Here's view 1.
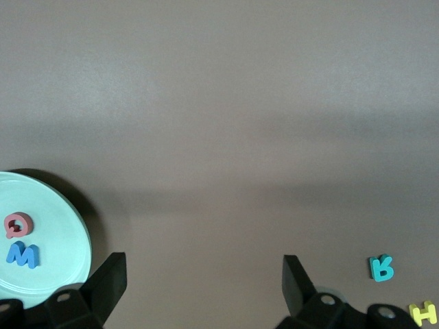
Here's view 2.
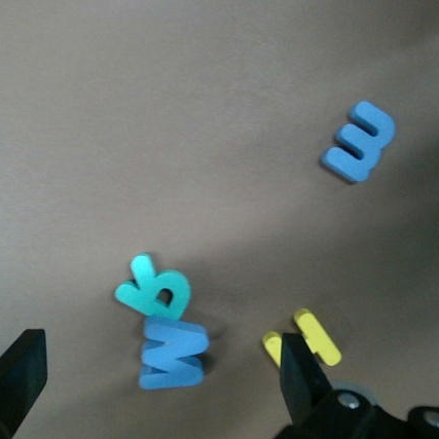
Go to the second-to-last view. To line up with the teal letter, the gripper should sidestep right.
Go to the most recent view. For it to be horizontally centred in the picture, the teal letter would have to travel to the right.
